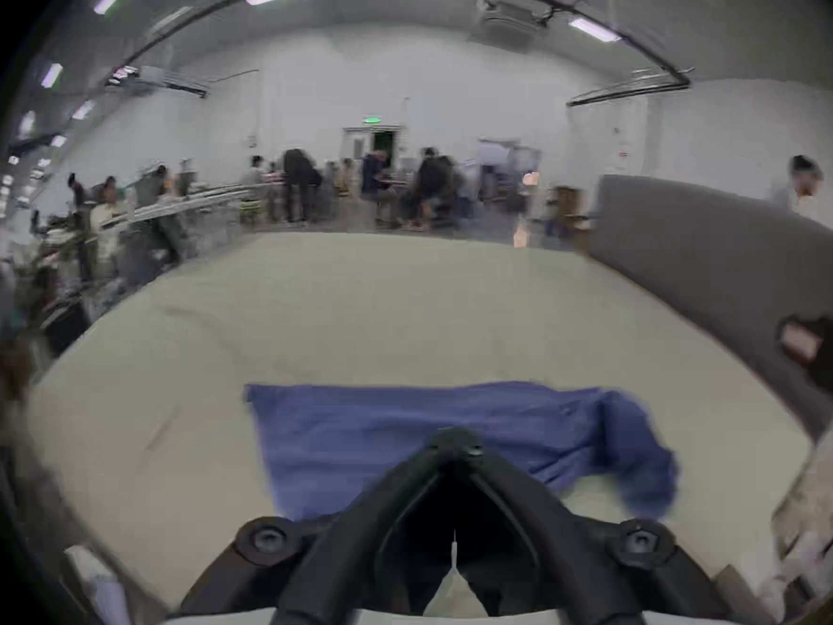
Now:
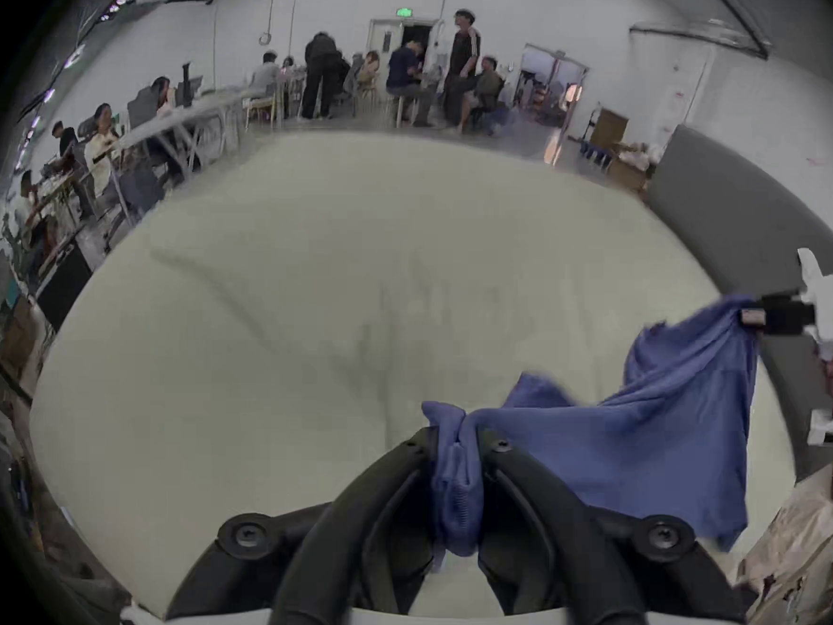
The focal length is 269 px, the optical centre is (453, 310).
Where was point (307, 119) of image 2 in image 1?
[291, 222]
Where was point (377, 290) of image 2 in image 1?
[326, 329]
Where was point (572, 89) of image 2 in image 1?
[530, 175]
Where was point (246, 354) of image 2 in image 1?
[226, 364]
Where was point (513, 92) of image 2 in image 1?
[476, 187]
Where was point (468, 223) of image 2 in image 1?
[406, 287]
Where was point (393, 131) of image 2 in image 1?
[369, 230]
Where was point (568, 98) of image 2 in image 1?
[527, 184]
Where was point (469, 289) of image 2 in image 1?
[397, 326]
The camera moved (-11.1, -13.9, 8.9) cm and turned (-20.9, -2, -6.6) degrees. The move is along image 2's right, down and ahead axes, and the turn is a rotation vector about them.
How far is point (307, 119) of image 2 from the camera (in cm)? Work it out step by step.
Match in image 1: (291, 222)
Lens distortion: too large to triangulate
Depth ≈ 315.8 cm
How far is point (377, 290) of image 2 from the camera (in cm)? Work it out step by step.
Match in image 1: (326, 329)
Lens distortion: too large to triangulate
Depth ≈ 38.8 cm
